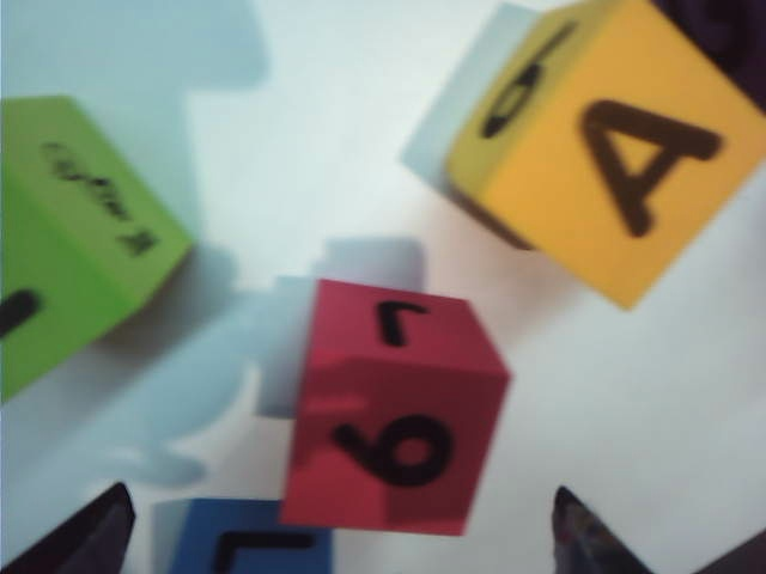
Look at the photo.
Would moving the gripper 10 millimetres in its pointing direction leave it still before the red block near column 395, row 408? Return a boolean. True
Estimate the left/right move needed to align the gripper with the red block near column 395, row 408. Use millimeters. Right: 9 millimetres.
